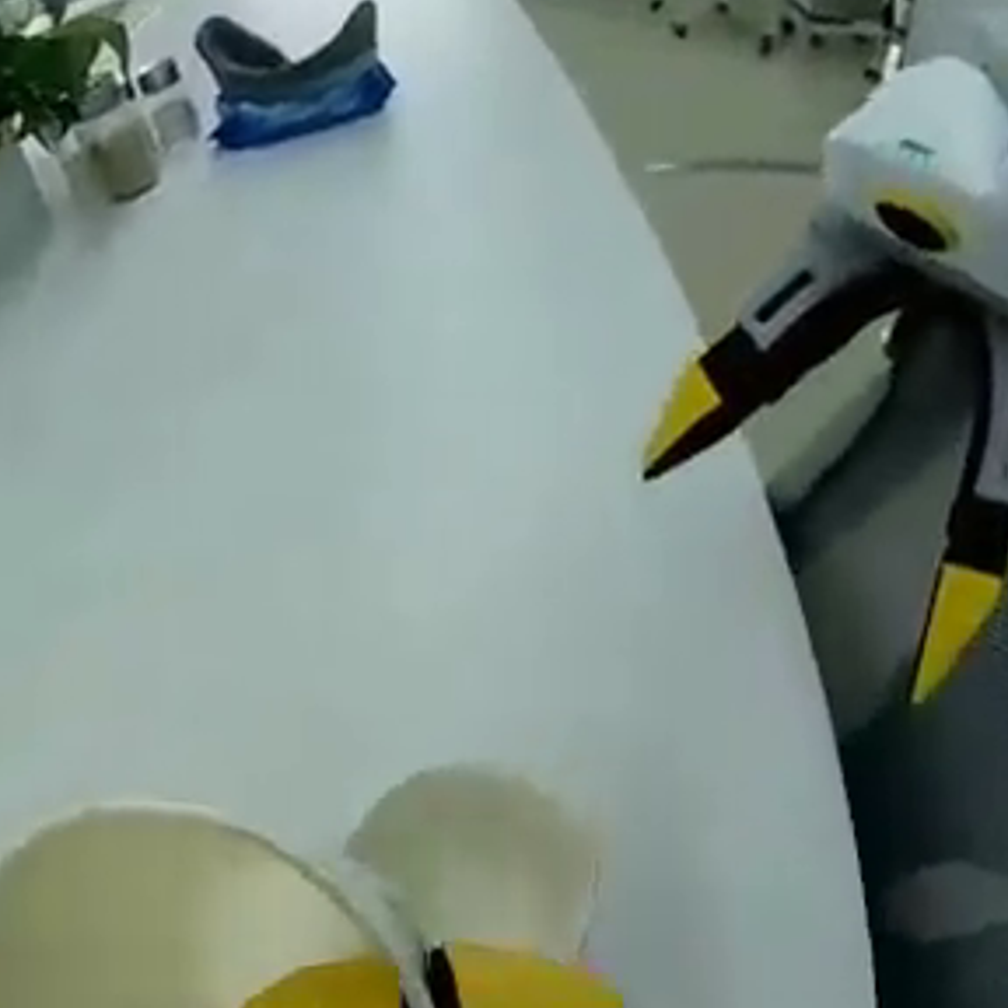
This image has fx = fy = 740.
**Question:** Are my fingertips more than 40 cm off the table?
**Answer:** no

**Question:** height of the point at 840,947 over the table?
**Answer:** It's 0.0 cm up.

